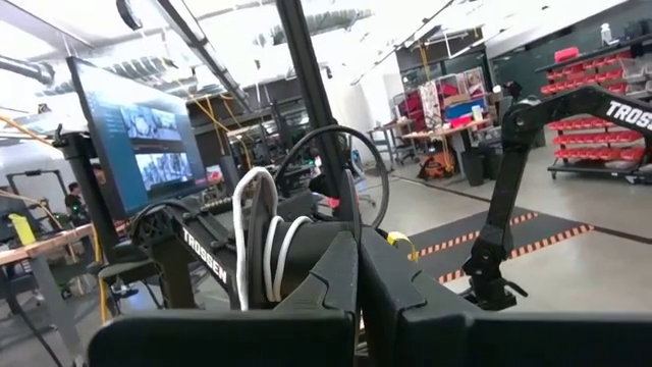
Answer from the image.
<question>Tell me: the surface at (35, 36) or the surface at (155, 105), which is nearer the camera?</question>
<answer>surface at (155, 105)</answer>
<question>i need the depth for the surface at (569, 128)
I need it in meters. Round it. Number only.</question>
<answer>3.5</answer>
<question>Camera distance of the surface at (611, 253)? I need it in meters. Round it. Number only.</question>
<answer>2.0</answer>
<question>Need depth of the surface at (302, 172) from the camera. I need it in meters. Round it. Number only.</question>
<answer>3.6</answer>
